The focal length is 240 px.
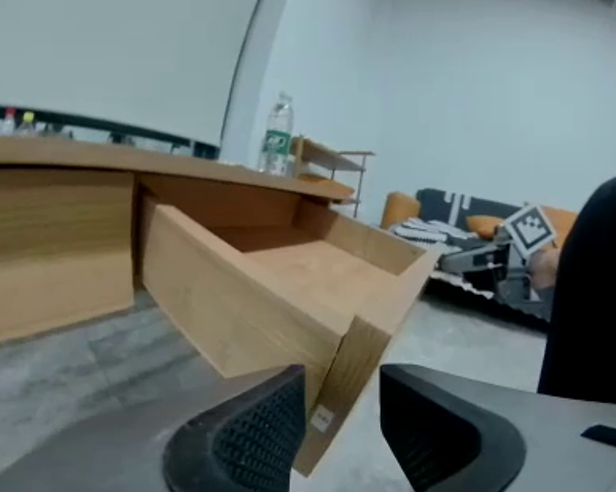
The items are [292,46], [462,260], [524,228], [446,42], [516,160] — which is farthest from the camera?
[446,42]

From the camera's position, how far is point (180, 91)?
96.5 centimetres

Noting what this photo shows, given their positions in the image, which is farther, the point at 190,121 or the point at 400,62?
the point at 400,62

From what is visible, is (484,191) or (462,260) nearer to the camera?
(462,260)

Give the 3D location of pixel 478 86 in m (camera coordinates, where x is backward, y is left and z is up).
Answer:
(-1.337, -1.235, 1.208)

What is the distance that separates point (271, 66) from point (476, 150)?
1.459 metres

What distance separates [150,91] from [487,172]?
2028 mm

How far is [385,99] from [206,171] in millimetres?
2051

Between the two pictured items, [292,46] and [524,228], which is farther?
[292,46]

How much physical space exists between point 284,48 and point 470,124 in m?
1.365

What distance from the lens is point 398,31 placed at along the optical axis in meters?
1.593

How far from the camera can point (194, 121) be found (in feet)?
3.545

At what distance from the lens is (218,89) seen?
43.89 inches

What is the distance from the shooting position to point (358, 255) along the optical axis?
1.458 feet

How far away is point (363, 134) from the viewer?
186.9 centimetres

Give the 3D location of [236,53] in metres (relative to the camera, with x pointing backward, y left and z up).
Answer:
(-1.104, 0.416, 1.048)

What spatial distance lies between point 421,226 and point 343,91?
121.5cm

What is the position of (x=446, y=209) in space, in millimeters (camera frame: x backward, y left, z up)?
(-1510, -964, 262)

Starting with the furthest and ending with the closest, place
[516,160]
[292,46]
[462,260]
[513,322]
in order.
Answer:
[516,160], [292,46], [513,322], [462,260]

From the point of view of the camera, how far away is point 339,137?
5.788 ft

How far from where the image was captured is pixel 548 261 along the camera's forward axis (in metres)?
0.270

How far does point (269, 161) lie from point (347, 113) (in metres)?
1.526

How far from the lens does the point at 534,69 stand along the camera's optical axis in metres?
1.072
